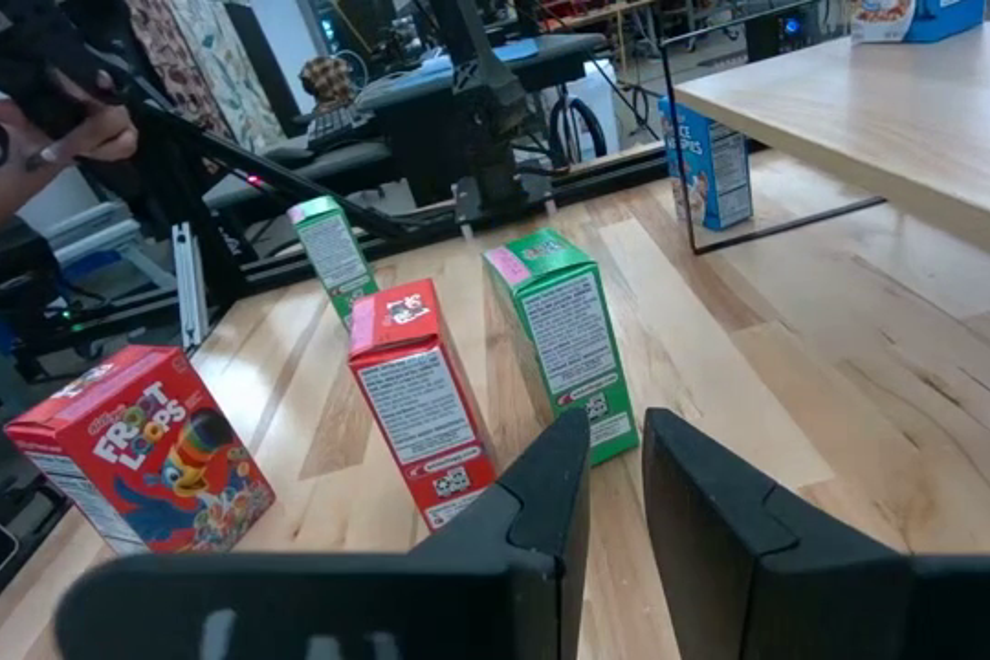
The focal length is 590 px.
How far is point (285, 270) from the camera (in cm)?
78.2
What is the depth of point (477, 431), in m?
0.285
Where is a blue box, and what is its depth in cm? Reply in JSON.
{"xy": [719, 198], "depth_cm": 56.4}
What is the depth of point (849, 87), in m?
0.332
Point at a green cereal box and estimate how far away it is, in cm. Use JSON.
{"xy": [543, 274], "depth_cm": 28.7}
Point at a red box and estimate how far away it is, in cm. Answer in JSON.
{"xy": [127, 439], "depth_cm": 30.1}
